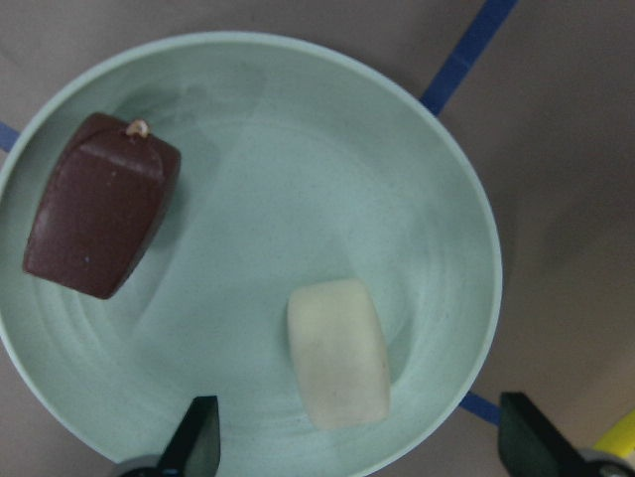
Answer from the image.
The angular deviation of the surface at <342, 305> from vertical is 26 deg.
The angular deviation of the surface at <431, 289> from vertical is 64 deg.
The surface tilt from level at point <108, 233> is 10 deg.
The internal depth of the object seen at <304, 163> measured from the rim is 24 mm.
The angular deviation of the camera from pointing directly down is 20 deg.
